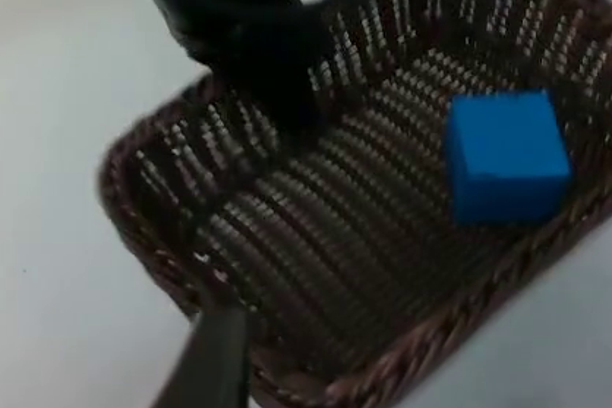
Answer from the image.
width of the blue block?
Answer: 6.4cm
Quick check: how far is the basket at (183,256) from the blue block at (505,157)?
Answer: 18.3cm
